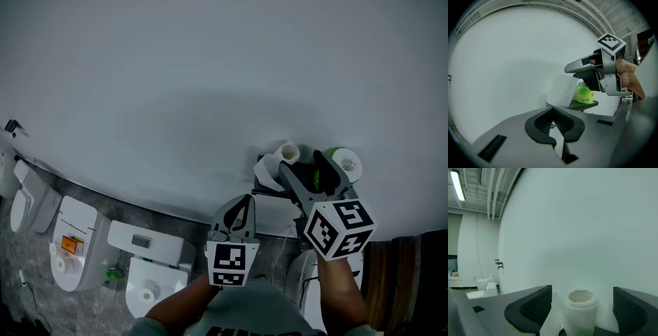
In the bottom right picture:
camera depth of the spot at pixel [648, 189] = 2.2 inches.
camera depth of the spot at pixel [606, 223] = 5.0 inches.
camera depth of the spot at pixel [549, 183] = 11.5 inches.
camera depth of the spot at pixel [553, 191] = 10.4 inches.
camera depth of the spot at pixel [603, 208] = 5.1 inches.
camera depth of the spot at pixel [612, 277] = 4.9 inches.
